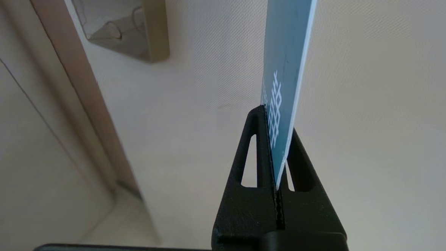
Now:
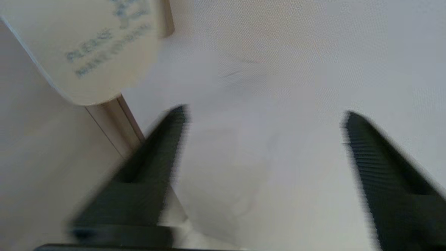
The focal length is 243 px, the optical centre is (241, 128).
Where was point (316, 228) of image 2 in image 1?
out of view
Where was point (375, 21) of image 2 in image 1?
[376, 104]
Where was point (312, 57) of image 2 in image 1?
[302, 127]
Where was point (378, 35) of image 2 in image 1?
[379, 118]
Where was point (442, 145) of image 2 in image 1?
[438, 234]
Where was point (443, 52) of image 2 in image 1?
out of view
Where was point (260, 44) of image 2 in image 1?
[244, 104]
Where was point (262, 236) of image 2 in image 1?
out of view
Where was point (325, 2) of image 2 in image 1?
[322, 75]
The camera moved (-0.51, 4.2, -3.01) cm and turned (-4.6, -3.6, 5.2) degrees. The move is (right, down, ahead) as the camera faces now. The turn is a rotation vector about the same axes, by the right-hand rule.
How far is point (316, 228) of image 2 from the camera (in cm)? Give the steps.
Same point in image 1: out of view, so can't triangulate
Depth ≈ 51.1 cm
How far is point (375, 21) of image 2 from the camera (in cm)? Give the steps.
Same point in image 1: (376, 104)
Lens distortion: small
With the camera's turn undone = (376, 104) rotated by (4.6, 3.6, -5.2) degrees = (395, 69)
Shift in y = 69 − 21 = 48 px
Pixels from centre = 69 − 128 = -59 px
Depth = (focal length × move down − pixels from centre × move ahead) / shift = (243 × 4.2 − (-59) × (-3.01)) / 48 = (1020.6 − 177.59) / 48 = 843.01 / 48 = 17.6 cm
